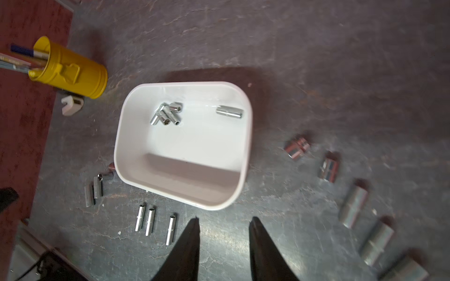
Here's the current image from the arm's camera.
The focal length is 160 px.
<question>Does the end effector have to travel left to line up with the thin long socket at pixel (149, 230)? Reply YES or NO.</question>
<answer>YES</answer>
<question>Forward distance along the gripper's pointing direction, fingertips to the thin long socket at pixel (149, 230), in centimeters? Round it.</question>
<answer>The fingertips would draw even with the thin long socket at pixel (149, 230) after a forward move of 14 cm.</answer>
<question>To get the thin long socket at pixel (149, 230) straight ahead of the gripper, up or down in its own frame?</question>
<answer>In gripper coordinates, pointing straight at the thin long socket at pixel (149, 230) requires the gripper to move down.</answer>
